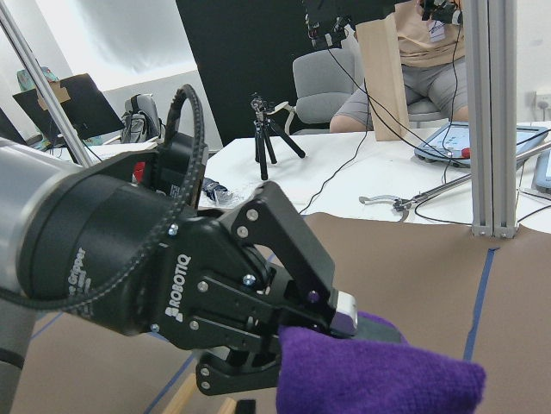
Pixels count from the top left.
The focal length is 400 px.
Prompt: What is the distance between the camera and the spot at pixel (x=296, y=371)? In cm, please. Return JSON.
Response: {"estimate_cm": 16.6}

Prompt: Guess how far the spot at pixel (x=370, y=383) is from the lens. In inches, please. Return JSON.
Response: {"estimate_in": 6.3}

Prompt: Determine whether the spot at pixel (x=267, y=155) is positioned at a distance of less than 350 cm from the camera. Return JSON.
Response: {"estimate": true}

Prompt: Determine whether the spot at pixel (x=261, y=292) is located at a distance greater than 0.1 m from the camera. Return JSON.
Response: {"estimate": true}

